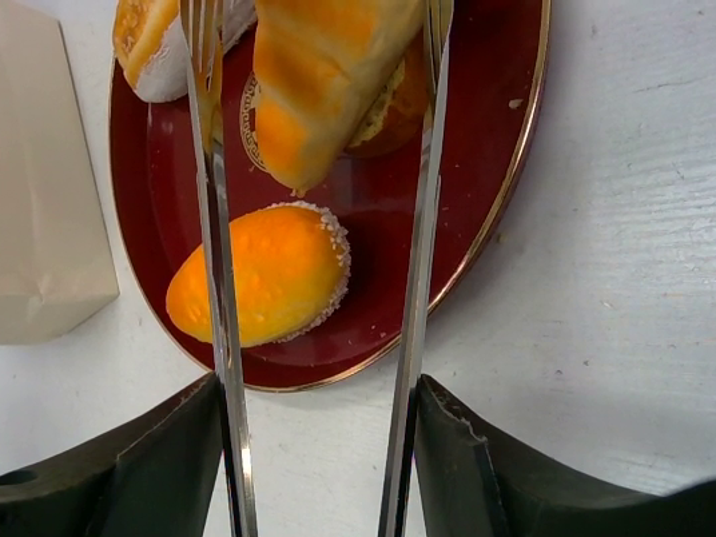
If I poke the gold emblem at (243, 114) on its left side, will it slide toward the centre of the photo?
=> Yes.
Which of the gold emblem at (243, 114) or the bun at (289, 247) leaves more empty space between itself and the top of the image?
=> The bun.
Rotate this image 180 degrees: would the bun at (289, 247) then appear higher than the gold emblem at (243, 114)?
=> Yes.
